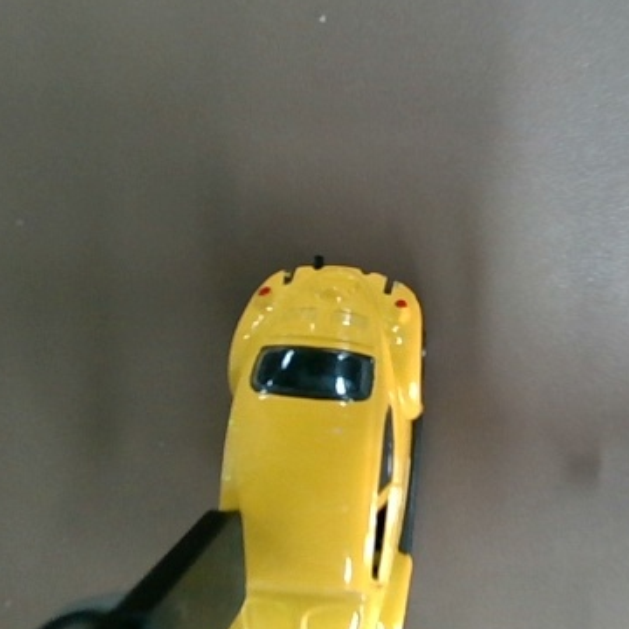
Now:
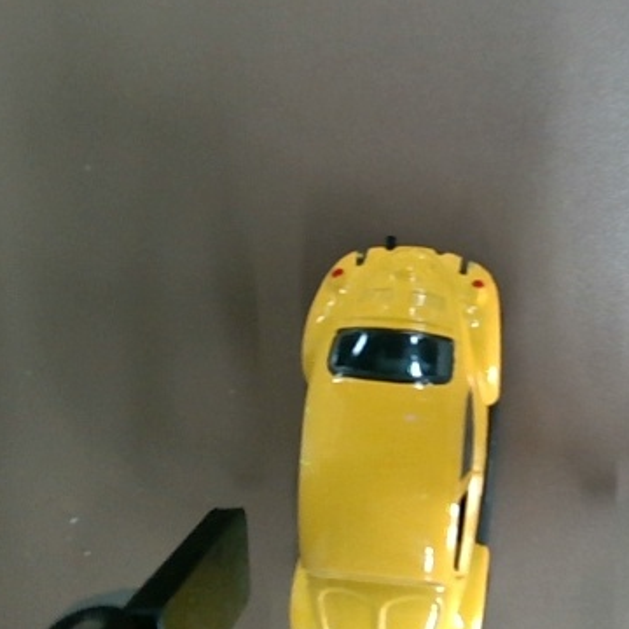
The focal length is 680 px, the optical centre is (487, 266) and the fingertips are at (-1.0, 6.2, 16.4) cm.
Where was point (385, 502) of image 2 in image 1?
[306, 515]
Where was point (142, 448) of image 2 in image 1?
[71, 463]
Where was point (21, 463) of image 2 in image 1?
out of view
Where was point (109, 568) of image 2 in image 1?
[37, 585]
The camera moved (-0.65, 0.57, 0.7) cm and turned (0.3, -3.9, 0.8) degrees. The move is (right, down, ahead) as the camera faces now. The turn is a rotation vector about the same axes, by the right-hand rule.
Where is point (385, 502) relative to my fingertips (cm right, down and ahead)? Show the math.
Same point in image 1: (306, 515)
Lens distortion: small
Corrected for the turn = (306, 515) rotated by (-0.3, 3.9, -0.8) degrees = (358, 517)
Parallax in x = 358 - 385 = -27 px
Pixels from centre = 358 - 487 = -129 px
Depth = (focal length * move right - pixels from centre * move ahead) / parallax = (680 * (-0.65) - (-129) * 0.7) / (-27) = (-442 - (-90.3)) / (-27) = -351.7 / (-27) = 13.0 cm
Right of the camera = (x - centre x) * depth / focal length = (385 - 487) * 13.0 / 680 = -1.9 cm
Down from the camera = (y - centre y) * depth / focal length = (502 - 266) * 13.0 / 680 = 4.5 cm
Offset = (right, down, depth) - fingertips = (-1.9, 4.5, 13.0) - (-1.0, 6.2, 16.4) = (-0.9, -1.7, -3.4) cm
Is that point where the fingertips would close? no
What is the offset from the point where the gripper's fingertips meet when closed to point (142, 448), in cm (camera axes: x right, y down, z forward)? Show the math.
Same point in image 1: (71, 463)
Lens distortion: small, but the shift is too small to rely on once the turn is undone
Estimated depth ≈ 17.6 cm
Right of the camera = (x - centre x) * depth / focal length = (142 - 487) * 17.6 / 680 = -8.9 cm
Down from the camera = (y - centre y) * depth / focal length = (448 - 266) * 17.6 / 680 = 4.7 cm
Offset = (right, down, depth) - fingertips = (-8.9, 4.7, 17.6) - (-1.0, 6.2, 16.4) = (-7.9, -1.5, 1.2) cm
Is that point where the fingertips would close? no
